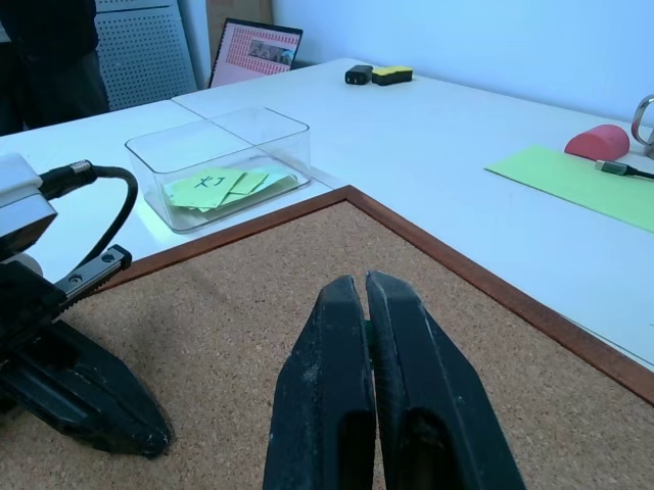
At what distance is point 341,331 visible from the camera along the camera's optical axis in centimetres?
7.0

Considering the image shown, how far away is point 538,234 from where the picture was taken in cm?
30.6

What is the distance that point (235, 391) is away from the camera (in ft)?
0.64

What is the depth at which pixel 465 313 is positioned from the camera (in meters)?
0.23

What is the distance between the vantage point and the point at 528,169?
0.40m

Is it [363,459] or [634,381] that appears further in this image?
[634,381]

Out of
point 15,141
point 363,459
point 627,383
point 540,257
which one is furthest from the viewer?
point 15,141

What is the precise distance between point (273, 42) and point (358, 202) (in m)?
0.77

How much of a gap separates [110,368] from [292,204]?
0.649 ft

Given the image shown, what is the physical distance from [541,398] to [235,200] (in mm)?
270

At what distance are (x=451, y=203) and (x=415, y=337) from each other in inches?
11.82

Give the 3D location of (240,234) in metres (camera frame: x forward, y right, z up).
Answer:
(0.303, -0.061, 0.010)

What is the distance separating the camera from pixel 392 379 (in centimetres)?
6.4

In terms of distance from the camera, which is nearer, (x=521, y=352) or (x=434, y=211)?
(x=521, y=352)

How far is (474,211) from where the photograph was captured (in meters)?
0.34

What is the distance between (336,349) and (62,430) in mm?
154

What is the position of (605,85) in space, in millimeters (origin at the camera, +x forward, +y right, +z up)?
(520, 379, 216)

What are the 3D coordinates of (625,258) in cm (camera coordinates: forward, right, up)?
(27.9, 21.7, -0.8)

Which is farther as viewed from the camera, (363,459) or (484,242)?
(484,242)

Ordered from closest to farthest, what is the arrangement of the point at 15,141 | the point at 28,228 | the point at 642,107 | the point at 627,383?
the point at 28,228 → the point at 627,383 → the point at 642,107 → the point at 15,141

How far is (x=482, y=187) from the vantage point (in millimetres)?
372

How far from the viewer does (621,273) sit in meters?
0.27

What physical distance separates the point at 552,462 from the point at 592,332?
0.321 feet
